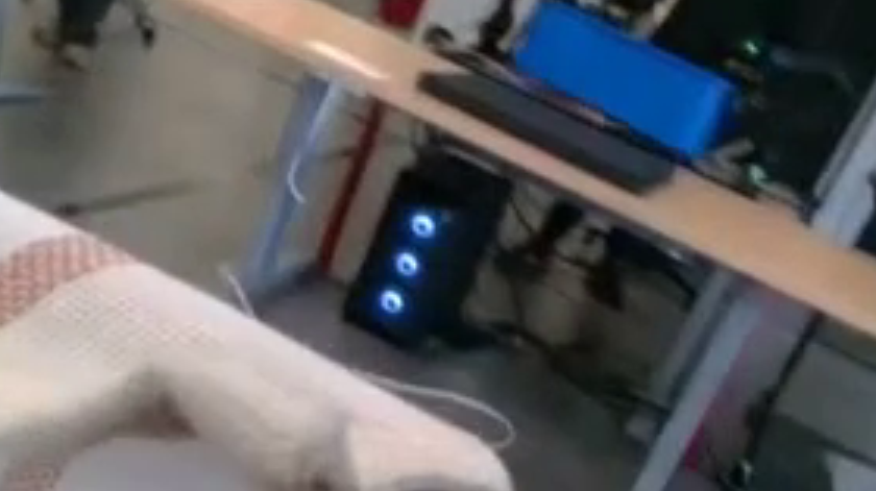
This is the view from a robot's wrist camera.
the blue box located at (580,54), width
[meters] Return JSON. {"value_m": 0.206}
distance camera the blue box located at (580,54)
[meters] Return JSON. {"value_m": 2.646}
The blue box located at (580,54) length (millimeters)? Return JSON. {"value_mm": 573}
